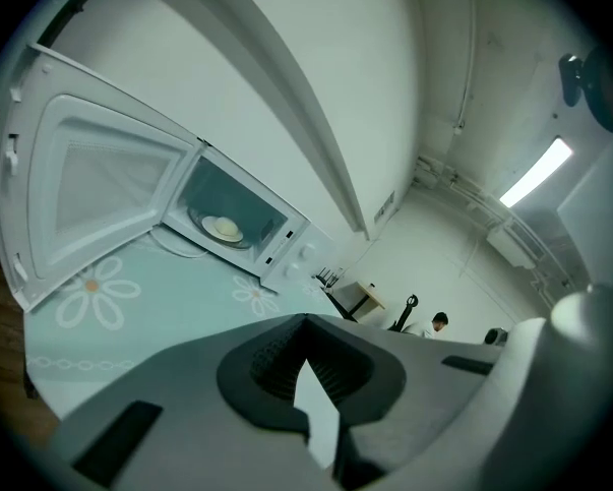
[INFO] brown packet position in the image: can't see any brown packet
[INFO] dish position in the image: (224, 228)
